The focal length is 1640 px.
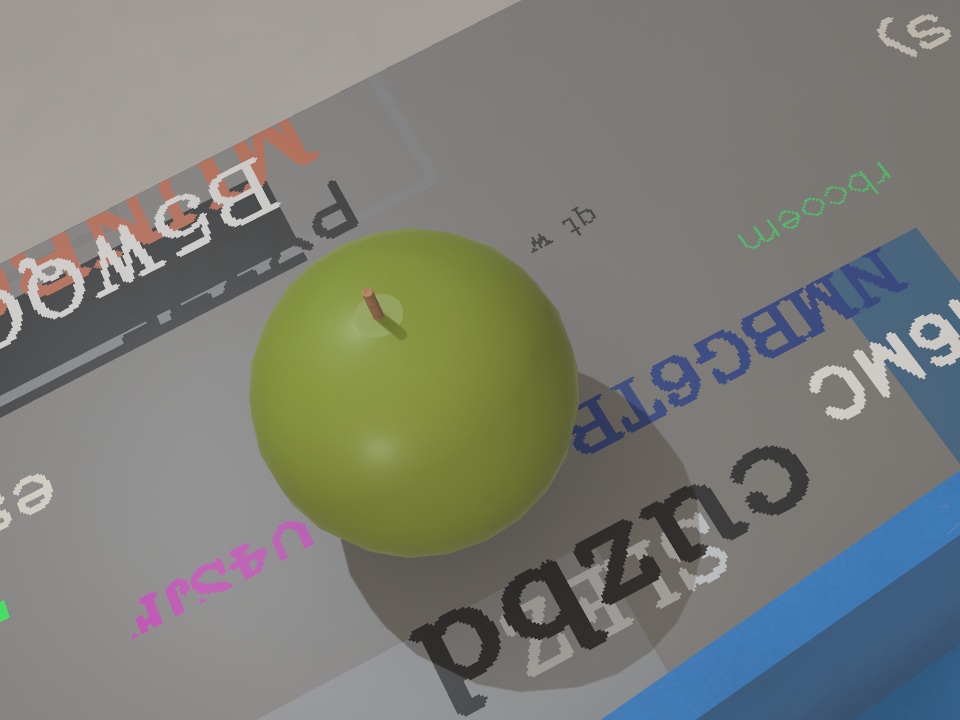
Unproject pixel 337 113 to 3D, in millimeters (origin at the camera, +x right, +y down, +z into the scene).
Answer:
(-43, -74, 494)

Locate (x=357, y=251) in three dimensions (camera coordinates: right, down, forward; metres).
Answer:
(-0.029, -0.025, 0.384)

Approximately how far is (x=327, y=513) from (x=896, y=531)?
130 millimetres

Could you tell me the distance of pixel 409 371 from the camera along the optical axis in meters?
0.36

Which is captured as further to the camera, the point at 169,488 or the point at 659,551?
the point at 169,488

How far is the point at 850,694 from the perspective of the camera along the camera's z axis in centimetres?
35.6

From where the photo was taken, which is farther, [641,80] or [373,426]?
[641,80]

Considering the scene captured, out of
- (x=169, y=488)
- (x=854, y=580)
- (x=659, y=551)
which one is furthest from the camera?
(x=169, y=488)

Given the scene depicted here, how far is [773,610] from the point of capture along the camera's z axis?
315 millimetres

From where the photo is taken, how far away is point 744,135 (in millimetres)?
462

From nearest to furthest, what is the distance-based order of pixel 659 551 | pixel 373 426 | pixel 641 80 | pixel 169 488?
pixel 373 426
pixel 659 551
pixel 169 488
pixel 641 80

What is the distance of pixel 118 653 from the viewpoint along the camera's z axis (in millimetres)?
420

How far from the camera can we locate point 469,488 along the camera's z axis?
1.207 feet

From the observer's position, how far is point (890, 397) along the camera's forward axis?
415 millimetres

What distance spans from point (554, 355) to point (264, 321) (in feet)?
0.38

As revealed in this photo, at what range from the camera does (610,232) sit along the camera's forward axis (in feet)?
1.49

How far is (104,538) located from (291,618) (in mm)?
59

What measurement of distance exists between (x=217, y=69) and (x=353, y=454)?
4.024 feet

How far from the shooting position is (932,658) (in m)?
0.37

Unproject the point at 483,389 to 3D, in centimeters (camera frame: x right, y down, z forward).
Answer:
(0.1, 0.7, 36.3)

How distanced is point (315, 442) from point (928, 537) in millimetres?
134

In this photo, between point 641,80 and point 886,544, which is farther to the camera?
point 641,80

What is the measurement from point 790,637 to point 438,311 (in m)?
0.11
